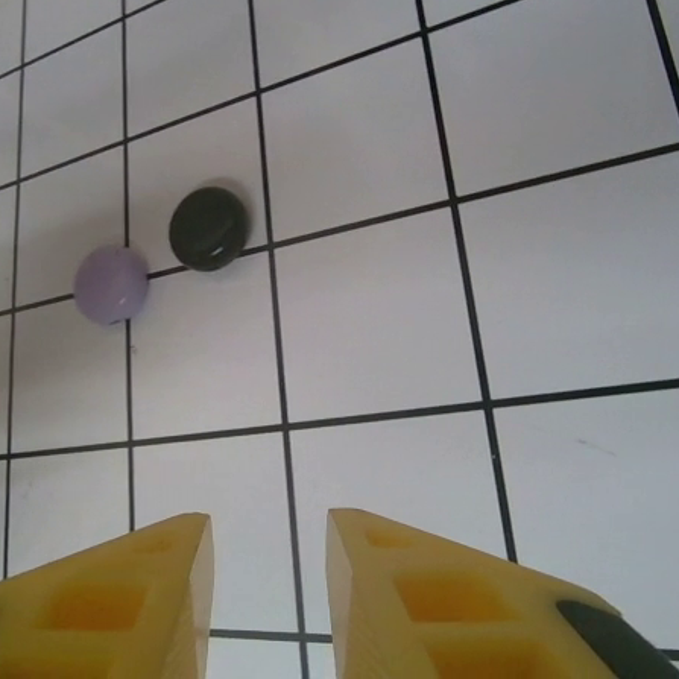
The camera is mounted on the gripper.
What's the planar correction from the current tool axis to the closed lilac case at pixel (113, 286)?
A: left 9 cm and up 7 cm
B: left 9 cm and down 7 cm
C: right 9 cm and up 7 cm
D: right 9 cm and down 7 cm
B
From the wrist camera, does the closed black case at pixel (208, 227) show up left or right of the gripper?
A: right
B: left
B
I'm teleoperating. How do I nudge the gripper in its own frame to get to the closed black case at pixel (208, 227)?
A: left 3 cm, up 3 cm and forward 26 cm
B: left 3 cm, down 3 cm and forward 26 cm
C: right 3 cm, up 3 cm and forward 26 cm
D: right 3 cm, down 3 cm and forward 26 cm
B
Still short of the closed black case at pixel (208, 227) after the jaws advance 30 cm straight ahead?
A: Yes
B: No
B
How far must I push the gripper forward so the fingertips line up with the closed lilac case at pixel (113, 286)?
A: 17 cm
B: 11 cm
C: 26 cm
C
